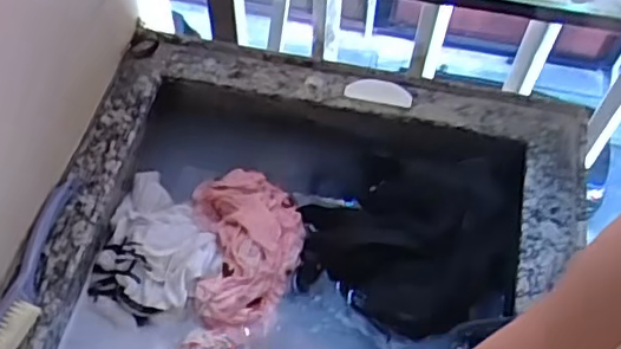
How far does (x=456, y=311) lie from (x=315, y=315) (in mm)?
169

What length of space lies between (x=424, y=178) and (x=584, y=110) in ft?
0.706

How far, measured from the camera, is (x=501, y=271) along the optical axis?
0.850 meters

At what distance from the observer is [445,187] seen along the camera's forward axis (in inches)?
34.57

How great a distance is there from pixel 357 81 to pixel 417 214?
188 mm

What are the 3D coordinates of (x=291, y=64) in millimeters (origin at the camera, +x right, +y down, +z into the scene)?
(-26, -146, 922)

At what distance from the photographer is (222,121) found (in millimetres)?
985

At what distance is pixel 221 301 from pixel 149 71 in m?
0.316

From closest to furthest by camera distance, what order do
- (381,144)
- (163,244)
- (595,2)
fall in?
(595,2) → (163,244) → (381,144)

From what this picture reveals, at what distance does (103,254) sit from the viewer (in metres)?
0.863

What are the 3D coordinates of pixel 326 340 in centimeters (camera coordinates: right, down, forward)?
(1.9, 19.9, 83.7)

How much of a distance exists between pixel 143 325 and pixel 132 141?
223mm

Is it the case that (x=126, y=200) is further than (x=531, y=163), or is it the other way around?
(x=126, y=200)

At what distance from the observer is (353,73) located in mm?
901

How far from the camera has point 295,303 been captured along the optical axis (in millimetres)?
861

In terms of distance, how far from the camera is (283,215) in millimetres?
901

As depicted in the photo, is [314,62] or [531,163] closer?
[531,163]

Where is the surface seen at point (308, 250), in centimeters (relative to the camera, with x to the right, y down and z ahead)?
(-0.2, 9.7, 89.2)

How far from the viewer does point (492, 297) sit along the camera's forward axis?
0.851 metres

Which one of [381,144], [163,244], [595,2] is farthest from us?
[381,144]

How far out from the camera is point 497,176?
873 millimetres

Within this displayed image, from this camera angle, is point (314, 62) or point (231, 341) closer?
point (231, 341)

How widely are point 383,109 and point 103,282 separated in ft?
1.345
